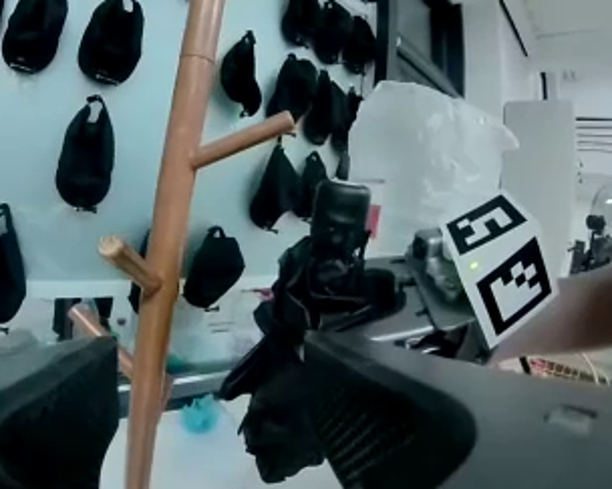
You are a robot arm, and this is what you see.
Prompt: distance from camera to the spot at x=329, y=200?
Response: 22.2 centimetres

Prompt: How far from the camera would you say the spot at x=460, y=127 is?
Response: 45.8 centimetres

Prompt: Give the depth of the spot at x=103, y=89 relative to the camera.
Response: 56.7 centimetres

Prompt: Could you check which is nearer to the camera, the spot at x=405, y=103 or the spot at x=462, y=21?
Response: the spot at x=405, y=103

